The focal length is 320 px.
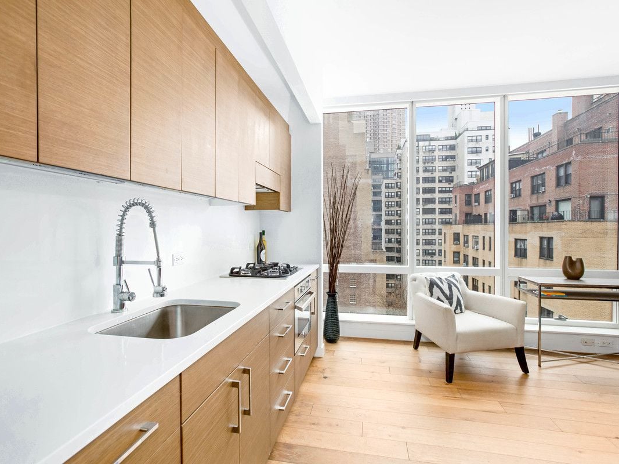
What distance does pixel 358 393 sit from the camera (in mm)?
2434

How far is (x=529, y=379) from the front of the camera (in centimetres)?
267

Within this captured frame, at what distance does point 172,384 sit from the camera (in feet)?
2.62

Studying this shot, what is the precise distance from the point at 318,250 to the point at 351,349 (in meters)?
1.09

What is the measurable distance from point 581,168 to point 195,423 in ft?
13.5

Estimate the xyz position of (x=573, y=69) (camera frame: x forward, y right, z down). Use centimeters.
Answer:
(307, 254, -156)

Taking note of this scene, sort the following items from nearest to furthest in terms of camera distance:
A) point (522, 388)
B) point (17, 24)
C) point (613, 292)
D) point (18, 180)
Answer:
1. point (17, 24)
2. point (18, 180)
3. point (522, 388)
4. point (613, 292)

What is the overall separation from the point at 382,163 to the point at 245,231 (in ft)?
6.00

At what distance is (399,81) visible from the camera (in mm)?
3299

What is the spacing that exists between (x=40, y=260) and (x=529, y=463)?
2.48m

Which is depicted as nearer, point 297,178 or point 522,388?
point 522,388

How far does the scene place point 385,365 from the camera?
115 inches

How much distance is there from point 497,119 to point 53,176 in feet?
13.0

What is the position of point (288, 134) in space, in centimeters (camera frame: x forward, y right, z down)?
(314, -21, -97)

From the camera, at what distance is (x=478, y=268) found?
138 inches

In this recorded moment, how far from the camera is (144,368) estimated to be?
777 mm

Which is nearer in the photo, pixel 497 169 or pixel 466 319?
pixel 466 319

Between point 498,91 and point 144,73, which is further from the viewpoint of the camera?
point 498,91

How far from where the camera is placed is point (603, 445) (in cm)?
186

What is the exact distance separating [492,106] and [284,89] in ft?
7.89

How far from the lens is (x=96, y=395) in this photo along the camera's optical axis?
0.64m

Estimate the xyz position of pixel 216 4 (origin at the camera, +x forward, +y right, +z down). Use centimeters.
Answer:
(153, -45, -110)

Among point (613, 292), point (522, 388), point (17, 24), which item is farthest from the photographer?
point (613, 292)
